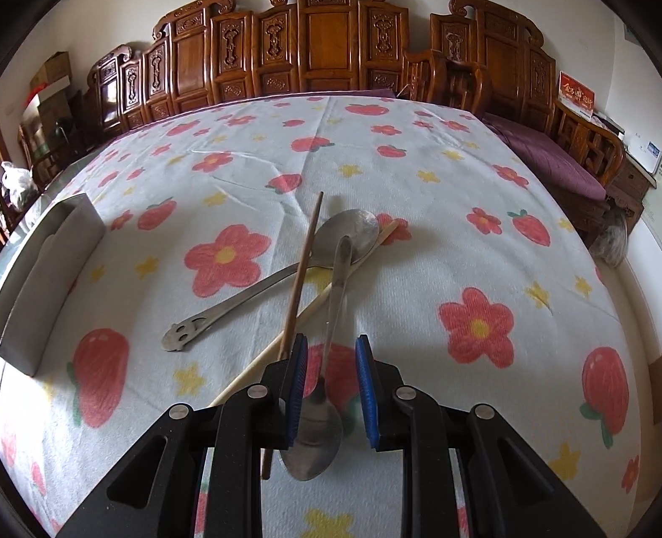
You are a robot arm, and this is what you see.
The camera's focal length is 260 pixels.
<question>Which of the surface at (336, 353) and the surface at (322, 458) is the camera farther from? Answer in a sentence.</question>
<answer>When the surface at (336, 353) and the surface at (322, 458) are compared by camera distance, the farther is the surface at (336, 353).</answer>
<question>Who's farther from the camera here, the surface at (300, 336) or the surface at (148, 114)? Answer in a sentence.</question>
<answer>Comparing the surface at (300, 336) with the surface at (148, 114), the object at greater depth is the surface at (148, 114).</answer>
<question>Give me the depth of the surface at (379, 439). Round it. Answer in a sentence.</question>
<answer>Seen from the camera, the surface at (379, 439) lies at a depth of 6 centimeters.</answer>
<question>Say which is nearer to the lens: the surface at (180, 206) or the surface at (503, 342). Answer in a sentence.</question>
<answer>Between the surface at (180, 206) and the surface at (503, 342), the lens is nearest to the surface at (503, 342).</answer>
<question>how far away is the surface at (300, 336) from the surface at (180, 206)
Round it. Answer in a sentence.</question>
<answer>The estimated distance from the surface at (300, 336) to the surface at (180, 206) is 21 centimeters.</answer>
